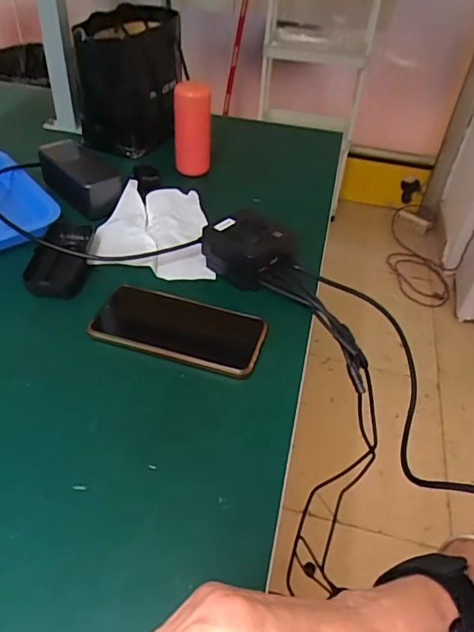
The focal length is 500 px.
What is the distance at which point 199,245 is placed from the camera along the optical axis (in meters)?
0.582

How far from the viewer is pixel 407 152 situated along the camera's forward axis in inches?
98.57

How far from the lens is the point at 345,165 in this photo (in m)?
2.360

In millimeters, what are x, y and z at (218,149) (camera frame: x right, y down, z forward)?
(-29, -266, 802)

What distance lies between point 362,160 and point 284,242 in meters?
2.052

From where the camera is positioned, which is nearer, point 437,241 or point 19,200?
point 19,200

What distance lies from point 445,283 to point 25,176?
176.4 cm

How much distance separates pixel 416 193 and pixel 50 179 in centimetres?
222.5

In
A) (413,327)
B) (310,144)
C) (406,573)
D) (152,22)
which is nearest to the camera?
(406,573)

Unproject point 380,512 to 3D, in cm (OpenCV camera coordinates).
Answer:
(34.6, 47.2, 120.7)

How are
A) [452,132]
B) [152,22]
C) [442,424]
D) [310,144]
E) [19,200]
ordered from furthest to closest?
[452,132] > [442,424] > [310,144] > [152,22] > [19,200]

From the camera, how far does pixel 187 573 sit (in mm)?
335

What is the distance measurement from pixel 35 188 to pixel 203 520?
47.6 cm

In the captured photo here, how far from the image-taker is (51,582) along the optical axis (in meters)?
0.330

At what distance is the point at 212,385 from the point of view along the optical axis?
0.457 m

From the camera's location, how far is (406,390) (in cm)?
148.3

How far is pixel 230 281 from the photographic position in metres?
0.561

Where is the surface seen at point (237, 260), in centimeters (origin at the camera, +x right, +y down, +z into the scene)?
(0.0, -6.0, 54.3)

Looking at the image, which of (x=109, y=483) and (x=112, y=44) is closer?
(x=109, y=483)

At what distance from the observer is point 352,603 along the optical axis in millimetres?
233

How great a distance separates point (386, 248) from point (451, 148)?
0.533 m

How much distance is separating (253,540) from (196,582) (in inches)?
1.83
